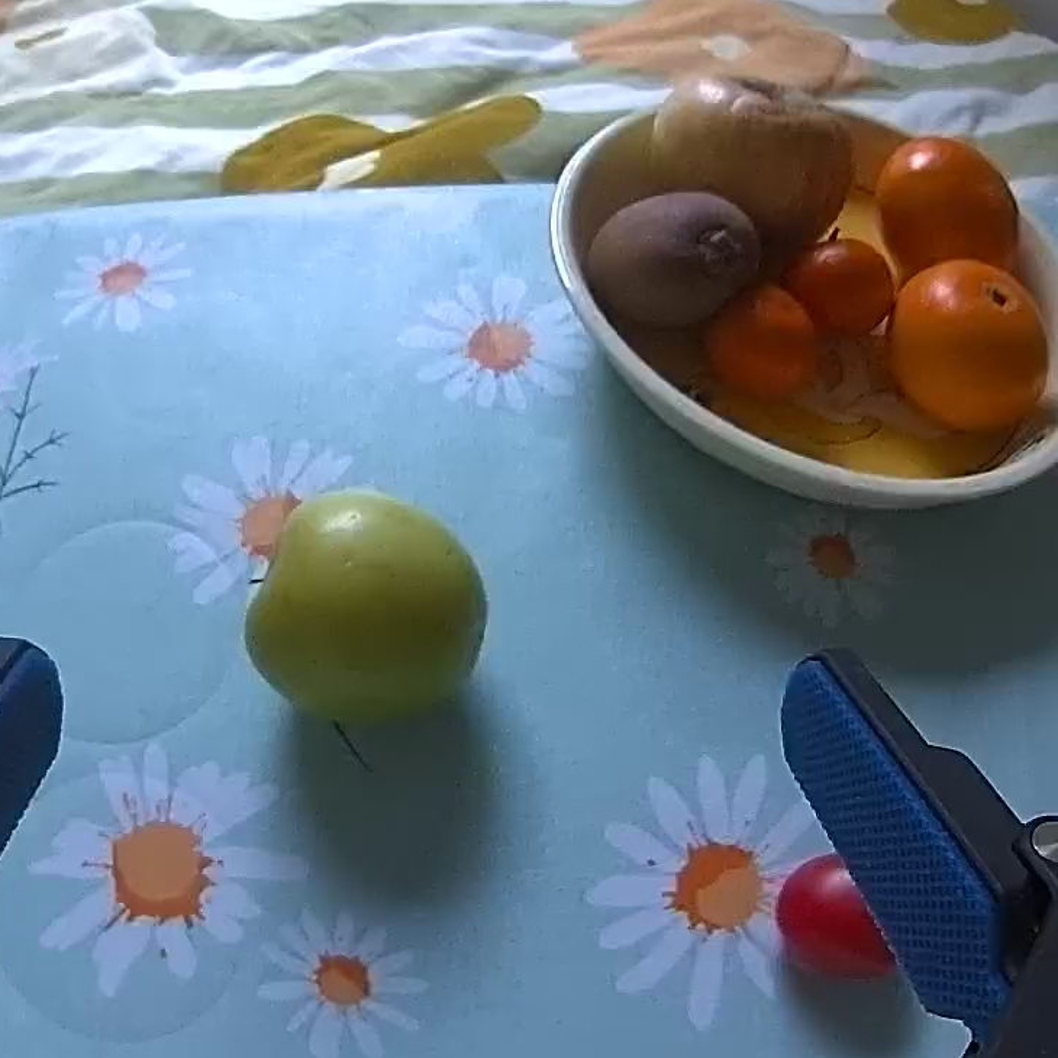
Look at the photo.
(1) If the gripper were lined up over the small red cherry tomato at pixel (x=828, y=915) but meant to reach the large green apple at pixel (x=364, y=605), which way should it shift in the image, right or left?
A: left
B: right
Solution: A
(2) Tapping the large green apple at pixel (x=364, y=605) on its right side as the camera sees it: will that move the large green apple at pixel (x=364, y=605) away from the small red cherry tomato at pixel (x=828, y=915)?
A: no
B: yes
Solution: B
